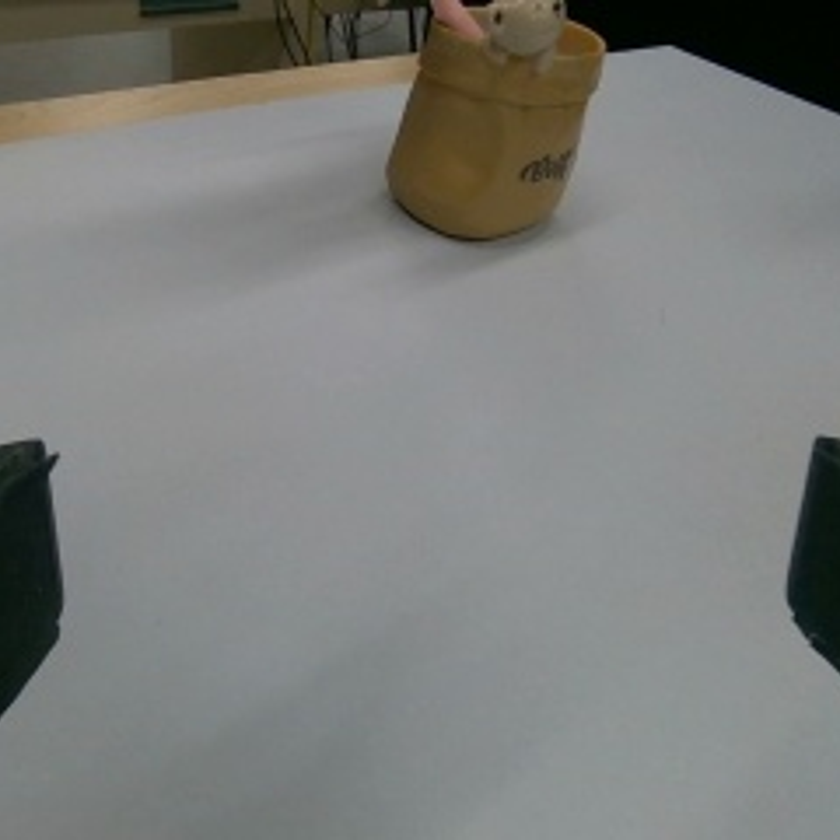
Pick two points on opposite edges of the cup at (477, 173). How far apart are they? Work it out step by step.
True span ≈ 7.3 cm
Endpoints: (458, 237), (514, 57)
Span in the image = sqrt((514 - 458)^2 + (237 - 57)^2) = 189 px
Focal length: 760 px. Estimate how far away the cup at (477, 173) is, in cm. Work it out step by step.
Distance from the camera = focal length * true span / span in the image = 760 * 7.3 / 189 = 29.4 cm
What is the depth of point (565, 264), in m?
0.330
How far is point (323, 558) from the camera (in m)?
0.197
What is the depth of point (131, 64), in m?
2.069
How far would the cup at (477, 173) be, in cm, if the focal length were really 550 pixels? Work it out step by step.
Distance from the camera = focal length * true span / span in the image = 550 * 7.3 / 189 = 21.2 cm
